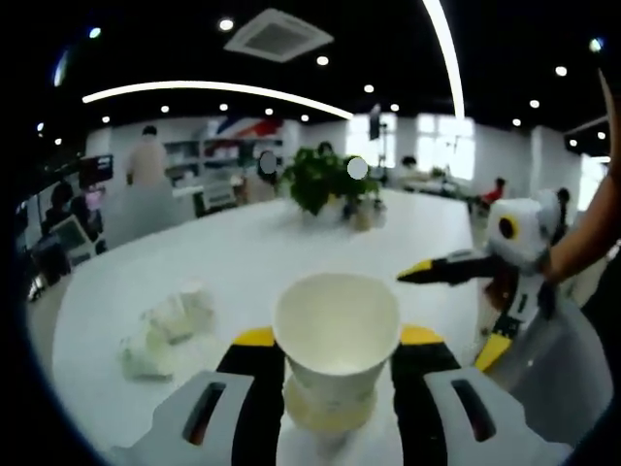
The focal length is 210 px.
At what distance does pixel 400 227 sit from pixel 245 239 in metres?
0.61

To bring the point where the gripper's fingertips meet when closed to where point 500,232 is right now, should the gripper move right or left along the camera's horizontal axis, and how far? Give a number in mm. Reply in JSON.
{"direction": "right", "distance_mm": 174}

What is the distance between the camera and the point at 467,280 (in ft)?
0.71

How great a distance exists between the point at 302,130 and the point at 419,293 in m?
7.29

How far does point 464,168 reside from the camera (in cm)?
427.3

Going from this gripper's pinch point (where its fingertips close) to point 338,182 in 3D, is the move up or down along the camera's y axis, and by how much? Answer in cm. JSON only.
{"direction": "up", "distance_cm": 25.2}

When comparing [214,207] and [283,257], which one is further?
[214,207]

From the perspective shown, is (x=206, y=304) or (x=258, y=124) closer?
(x=206, y=304)

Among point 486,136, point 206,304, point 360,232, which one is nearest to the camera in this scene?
point 206,304

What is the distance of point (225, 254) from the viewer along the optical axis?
0.56 m

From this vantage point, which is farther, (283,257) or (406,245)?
(406,245)

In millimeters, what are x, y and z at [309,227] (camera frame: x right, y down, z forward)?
(-89, -43, 799)

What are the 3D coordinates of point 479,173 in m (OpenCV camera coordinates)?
(3.741, -1.660, 4.067)

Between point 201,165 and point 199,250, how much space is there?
4.81 m

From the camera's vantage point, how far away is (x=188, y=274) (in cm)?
44.1

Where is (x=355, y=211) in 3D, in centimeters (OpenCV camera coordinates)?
(9.1, -10.7, 79.2)

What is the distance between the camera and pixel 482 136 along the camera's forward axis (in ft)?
12.25

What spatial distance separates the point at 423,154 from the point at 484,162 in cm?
170.3

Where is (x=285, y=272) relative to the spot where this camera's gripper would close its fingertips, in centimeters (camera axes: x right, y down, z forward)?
(-10.9, 3.0, 36.2)

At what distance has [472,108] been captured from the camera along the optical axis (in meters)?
3.52

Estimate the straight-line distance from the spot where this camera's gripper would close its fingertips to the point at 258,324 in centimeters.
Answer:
24.7

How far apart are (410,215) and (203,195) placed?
2578mm

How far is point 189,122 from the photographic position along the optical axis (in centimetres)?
352.4

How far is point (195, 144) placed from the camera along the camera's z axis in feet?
12.51

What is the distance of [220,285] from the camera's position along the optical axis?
1.353 feet

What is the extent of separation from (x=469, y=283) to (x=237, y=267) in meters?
0.59

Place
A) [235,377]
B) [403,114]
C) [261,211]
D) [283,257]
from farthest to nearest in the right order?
[403,114] → [261,211] → [283,257] → [235,377]
